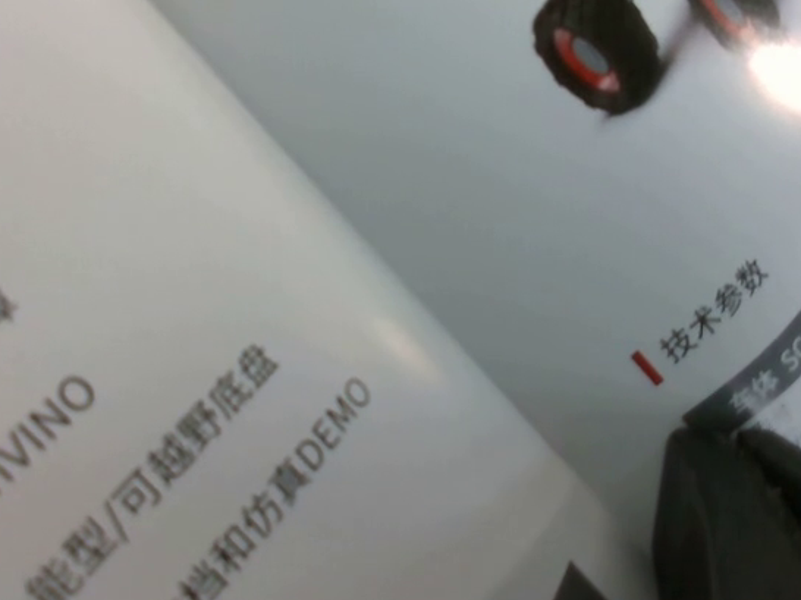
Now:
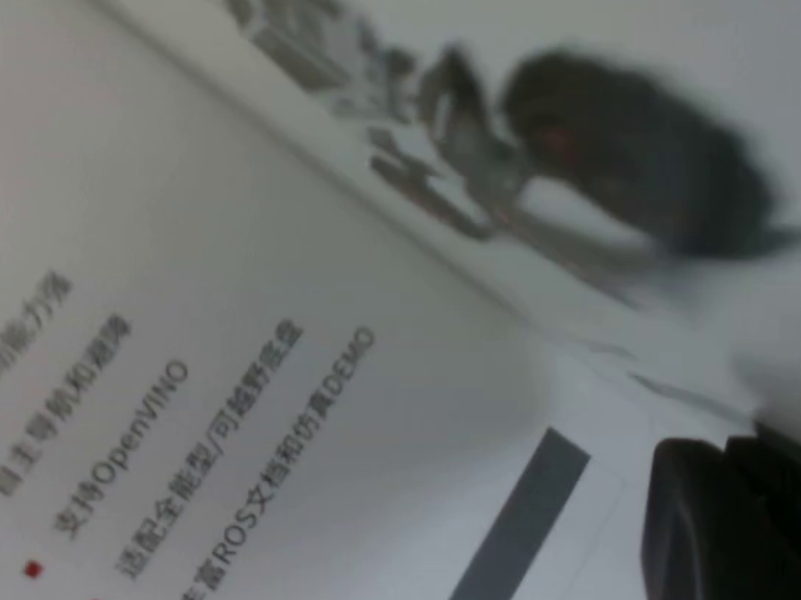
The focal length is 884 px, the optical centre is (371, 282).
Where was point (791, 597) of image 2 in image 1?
on the gripper
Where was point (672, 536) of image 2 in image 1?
on the gripper
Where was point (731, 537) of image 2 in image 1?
on the gripper
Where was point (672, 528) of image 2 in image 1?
on the gripper
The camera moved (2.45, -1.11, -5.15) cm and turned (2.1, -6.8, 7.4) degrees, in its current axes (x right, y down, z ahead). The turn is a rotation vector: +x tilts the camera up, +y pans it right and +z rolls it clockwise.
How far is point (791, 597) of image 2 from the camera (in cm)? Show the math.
Match in image 1: it moves with the camera, so can't triangulate
Depth ~ 7.2 cm
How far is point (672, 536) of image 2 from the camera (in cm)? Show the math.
Match in image 1: it moves with the camera, so can't triangulate
Depth ~ 10.1 cm
